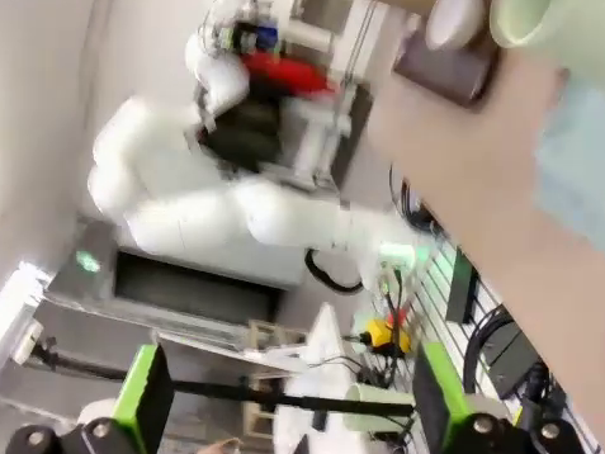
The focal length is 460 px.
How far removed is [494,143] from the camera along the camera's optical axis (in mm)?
569

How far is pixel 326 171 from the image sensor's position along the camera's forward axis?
4660 millimetres

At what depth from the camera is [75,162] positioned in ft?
12.279

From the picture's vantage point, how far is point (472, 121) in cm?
63.0

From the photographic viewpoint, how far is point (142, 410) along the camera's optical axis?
106 mm

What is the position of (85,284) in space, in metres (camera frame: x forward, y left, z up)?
(4.011, 2.047, -0.553)

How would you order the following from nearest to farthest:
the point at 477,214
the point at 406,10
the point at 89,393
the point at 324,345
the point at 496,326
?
the point at 477,214 < the point at 496,326 < the point at 406,10 < the point at 324,345 < the point at 89,393

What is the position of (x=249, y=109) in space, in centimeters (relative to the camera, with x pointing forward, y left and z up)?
(400.9, 47.2, 104.8)

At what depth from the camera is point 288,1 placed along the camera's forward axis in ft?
12.681

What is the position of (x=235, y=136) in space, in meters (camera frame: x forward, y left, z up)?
(4.072, 0.604, 0.818)

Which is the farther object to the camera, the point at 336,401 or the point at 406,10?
the point at 406,10

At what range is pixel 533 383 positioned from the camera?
20.67 inches

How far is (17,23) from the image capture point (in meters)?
2.278

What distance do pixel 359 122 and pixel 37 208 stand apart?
2.939m

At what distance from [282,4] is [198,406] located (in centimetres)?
357.1

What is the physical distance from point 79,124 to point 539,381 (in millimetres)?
3977

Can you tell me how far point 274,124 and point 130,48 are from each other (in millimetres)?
1532

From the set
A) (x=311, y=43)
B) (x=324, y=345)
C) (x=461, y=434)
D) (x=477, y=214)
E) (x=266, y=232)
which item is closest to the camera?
(x=461, y=434)

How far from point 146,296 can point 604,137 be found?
5180 mm

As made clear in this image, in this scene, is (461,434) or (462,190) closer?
(461,434)

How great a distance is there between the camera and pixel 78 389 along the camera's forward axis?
10.517 feet

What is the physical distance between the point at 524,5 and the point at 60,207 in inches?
160.94

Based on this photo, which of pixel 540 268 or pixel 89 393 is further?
pixel 89 393
